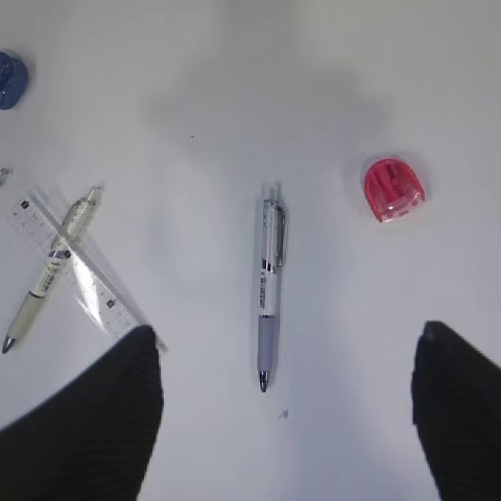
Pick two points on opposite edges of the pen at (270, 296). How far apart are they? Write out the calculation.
True size ≈ 14.5 cm
Opposite edges: (267, 386), (275, 188)
Size in the image = √((275 - 267)² + (386 - 188)²) = 198 px
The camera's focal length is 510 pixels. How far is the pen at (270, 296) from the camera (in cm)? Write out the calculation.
Distance from the camera = focal length · true size / size in the image = 510 · 14.5 / 198 = 37.3 cm
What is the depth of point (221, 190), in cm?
38.6
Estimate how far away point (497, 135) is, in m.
0.352
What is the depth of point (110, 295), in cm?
39.6
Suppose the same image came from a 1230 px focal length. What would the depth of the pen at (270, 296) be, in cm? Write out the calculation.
Distance from the camera = focal length · true size / size in the image = 1230 · 14.5 / 198 = 90.1 cm
